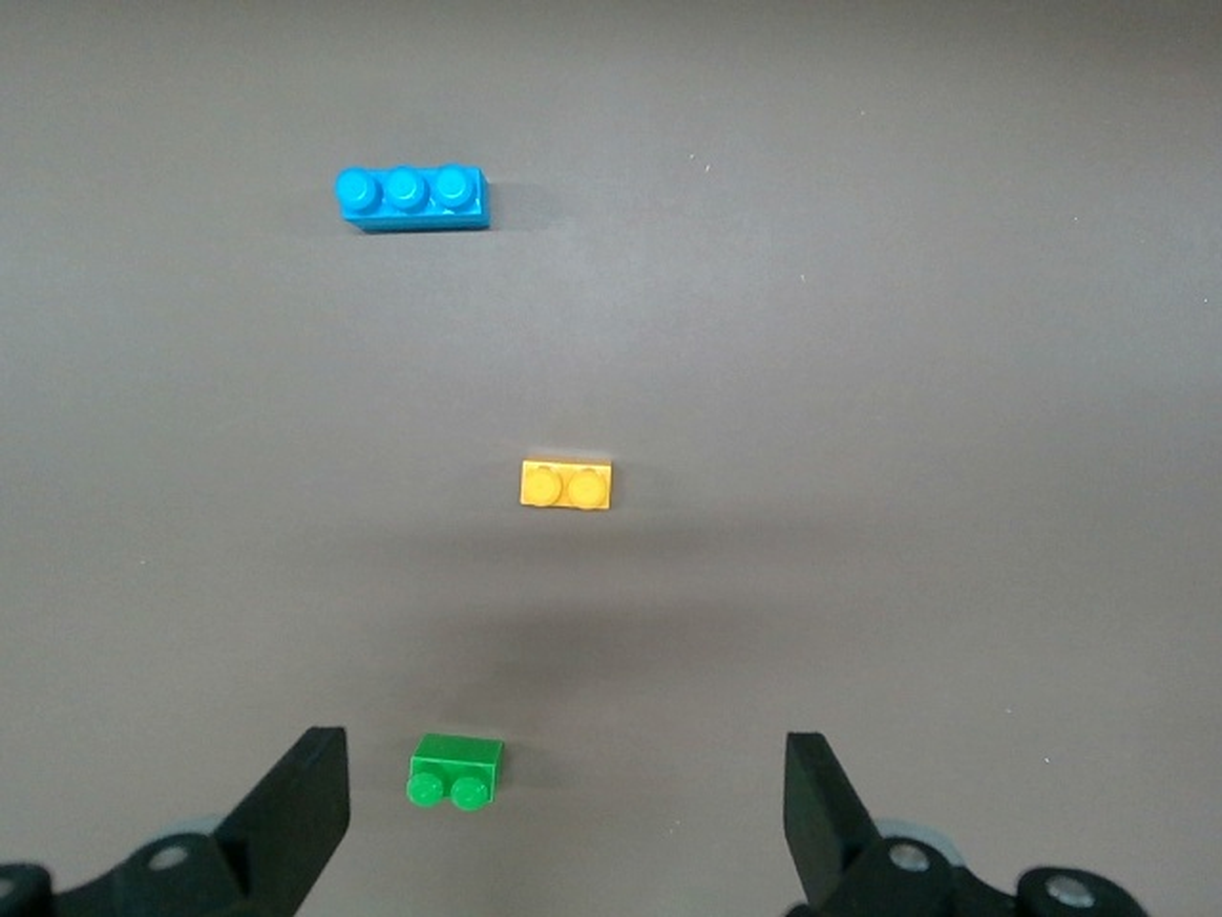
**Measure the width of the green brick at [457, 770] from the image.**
69 mm

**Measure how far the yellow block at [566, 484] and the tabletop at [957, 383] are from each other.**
302 mm

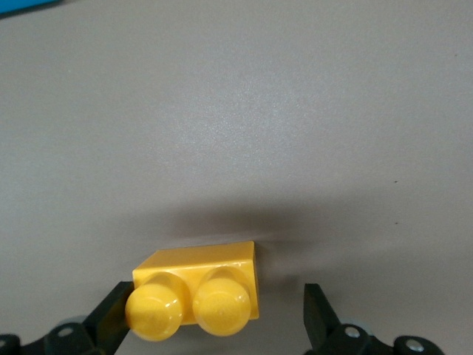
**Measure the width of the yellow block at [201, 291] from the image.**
43 mm

